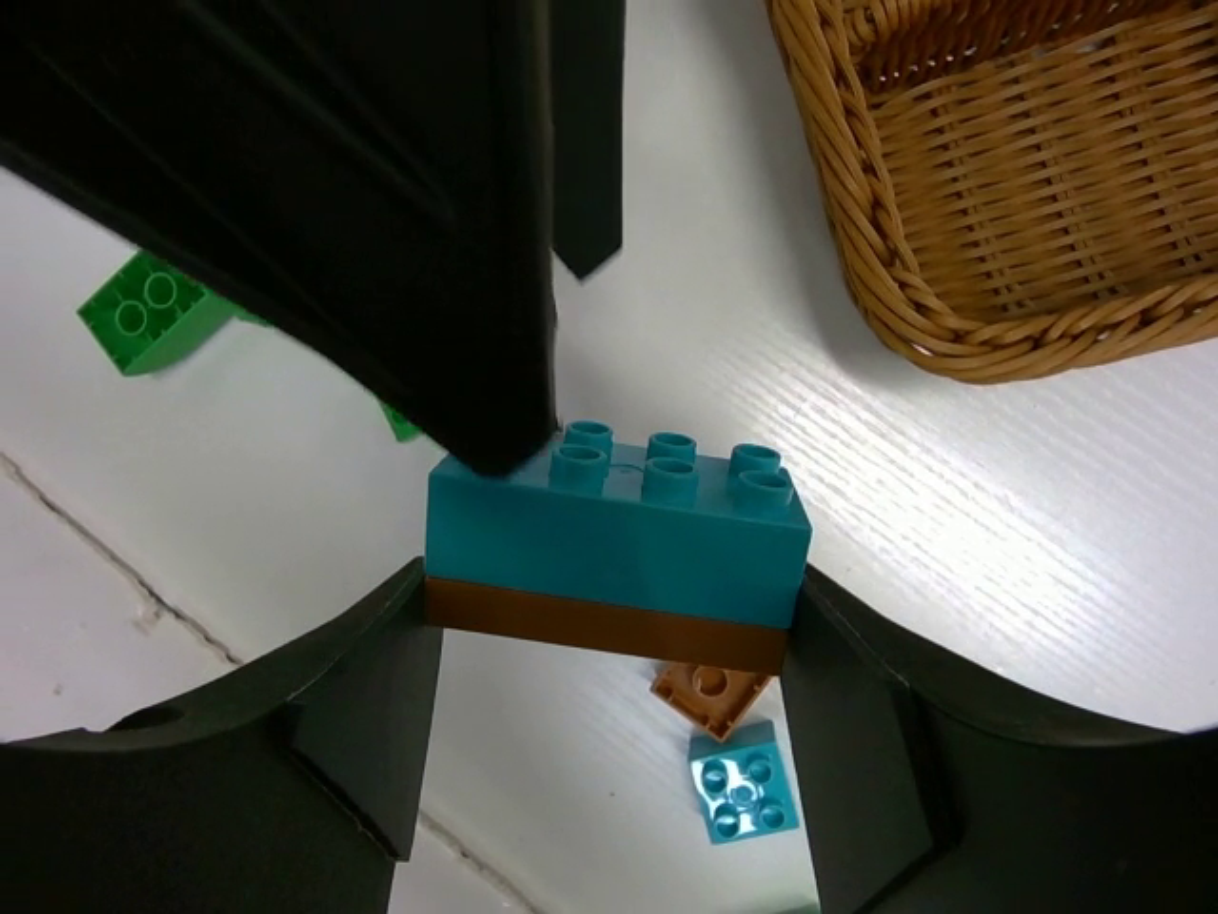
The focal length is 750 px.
In the wrist camera image, does the cyan-blue brick at (577, 528) need to be moved right or left to be at the wicker tray at (1017, 151)?
1) right 2) left
=> 1
Would carrying the wicker tray at (1017, 151) to the cyan-blue brick at (577, 528) move it farther from the camera or closer to the camera?
1) closer 2) farther
=> 1
Should the wicker tray at (1017, 151) go down or up in the frame in order to reach the cyan-blue brick at (577, 528)?
1) up 2) down
=> 2
